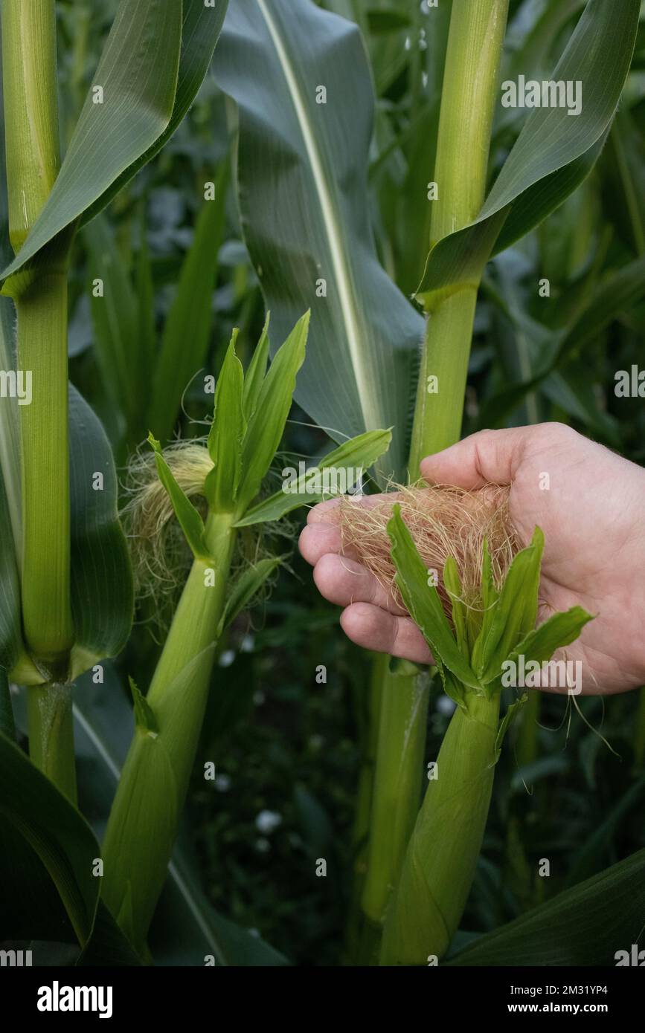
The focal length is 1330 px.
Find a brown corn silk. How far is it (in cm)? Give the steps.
Position in the image: (433, 534)
Opposite edges: (340, 528), (518, 540)
Span in the image = √((518 − 340)² + (540 − 528)²) = 178 px
Physical span ≈ 7.0 cm
Distance = focal length × physical span ÷ span in the image = 1330 × 7.0 ÷ 178 = 52.3 cm
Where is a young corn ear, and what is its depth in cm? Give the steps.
Position in the image: (201, 623)
Opposite edges: (128, 938), (304, 318)
Span in the image = √((304 − 128)² + (938 − 318)²) = 644 px
Physical span ≈ 23.5 cm
Distance = focal length × physical span ÷ span in the image = 1330 × 23.5 ÷ 644 = 48.5 cm
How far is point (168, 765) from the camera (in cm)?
48.0
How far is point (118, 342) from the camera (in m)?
0.680
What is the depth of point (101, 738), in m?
0.598
